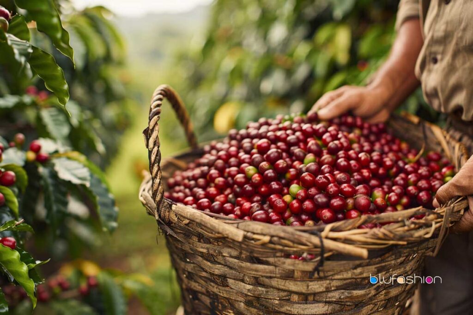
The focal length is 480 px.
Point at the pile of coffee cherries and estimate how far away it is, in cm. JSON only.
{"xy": [309, 172], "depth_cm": 66.8}
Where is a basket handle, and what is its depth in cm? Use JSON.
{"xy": [156, 143], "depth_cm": 61.5}
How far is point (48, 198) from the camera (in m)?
0.76
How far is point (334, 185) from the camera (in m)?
0.63
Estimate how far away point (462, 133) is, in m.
0.79
